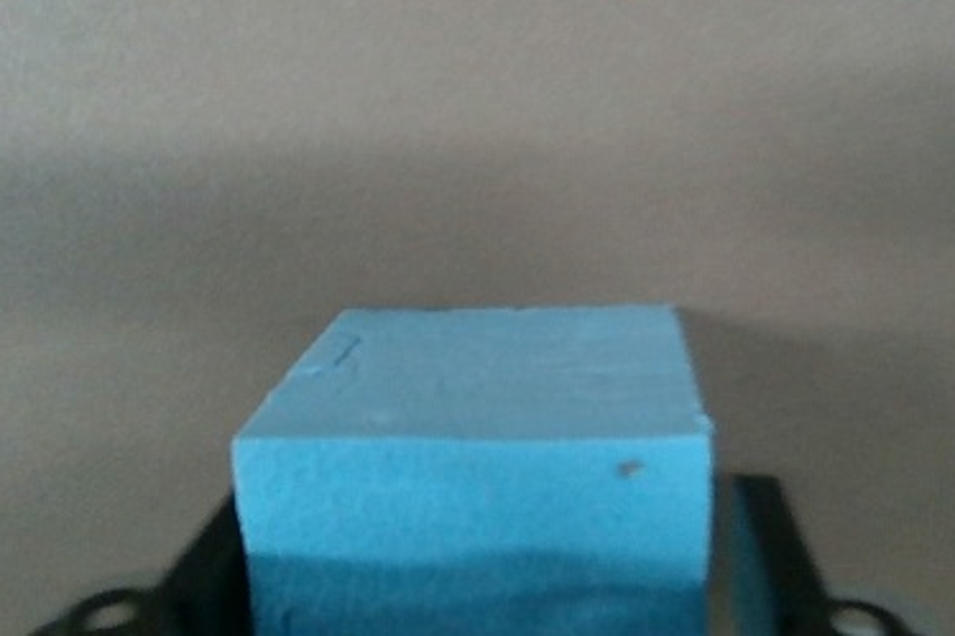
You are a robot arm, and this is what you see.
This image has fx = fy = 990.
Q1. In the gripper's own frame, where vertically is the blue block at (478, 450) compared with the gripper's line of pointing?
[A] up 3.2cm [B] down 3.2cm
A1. A

